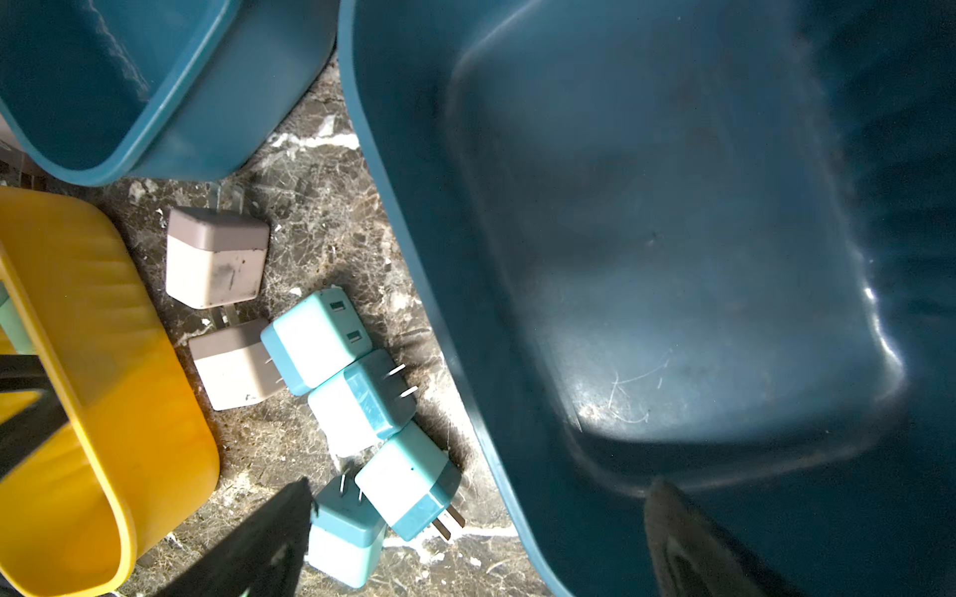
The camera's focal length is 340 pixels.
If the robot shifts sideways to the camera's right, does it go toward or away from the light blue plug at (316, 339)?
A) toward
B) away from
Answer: B) away from
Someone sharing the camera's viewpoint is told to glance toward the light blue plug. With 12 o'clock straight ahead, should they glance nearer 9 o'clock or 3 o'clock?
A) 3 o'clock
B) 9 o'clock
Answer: B) 9 o'clock
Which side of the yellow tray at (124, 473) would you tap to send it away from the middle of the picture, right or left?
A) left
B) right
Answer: B) right
